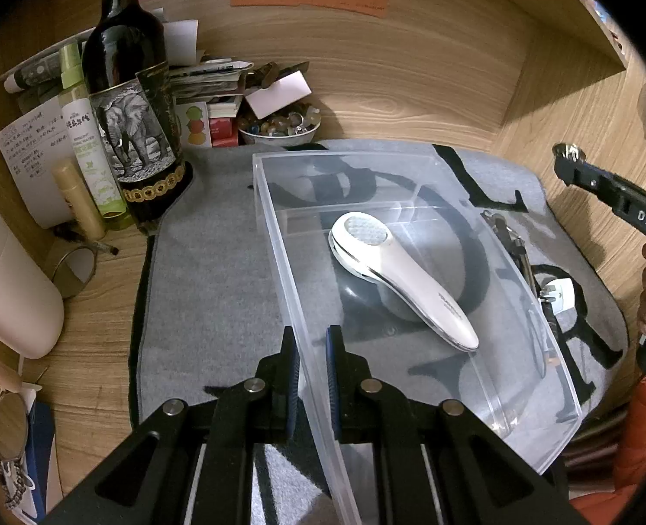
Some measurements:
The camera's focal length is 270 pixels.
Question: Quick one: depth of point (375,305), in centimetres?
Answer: 20.6 cm.

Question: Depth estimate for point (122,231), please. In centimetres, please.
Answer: 23.1 cm.

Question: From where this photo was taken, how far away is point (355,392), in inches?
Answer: 3.1 in.

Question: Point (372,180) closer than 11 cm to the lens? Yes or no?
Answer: No.

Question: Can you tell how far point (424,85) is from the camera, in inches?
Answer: 13.8 in.

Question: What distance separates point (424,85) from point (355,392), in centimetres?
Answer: 46.2 cm.

